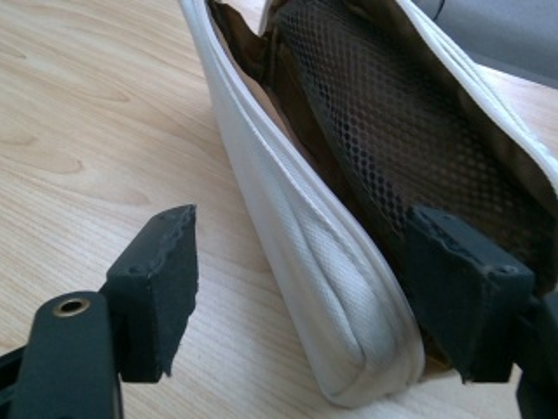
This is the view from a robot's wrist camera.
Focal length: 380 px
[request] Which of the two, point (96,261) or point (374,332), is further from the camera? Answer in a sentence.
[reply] Point (96,261) is further away.
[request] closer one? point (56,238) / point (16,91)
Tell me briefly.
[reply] Point (56,238).
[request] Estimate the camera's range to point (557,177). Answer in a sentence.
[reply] I'd say 8.3 cm.
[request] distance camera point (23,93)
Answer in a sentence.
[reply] It's 26.0 cm away.
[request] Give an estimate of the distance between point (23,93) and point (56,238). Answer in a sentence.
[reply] It comes to 13.0 cm.
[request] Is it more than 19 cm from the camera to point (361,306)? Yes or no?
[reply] no
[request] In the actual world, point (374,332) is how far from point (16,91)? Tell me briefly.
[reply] About 29.2 cm, straight-line.
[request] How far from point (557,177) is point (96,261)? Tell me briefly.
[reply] Around 19.2 cm, point to point.
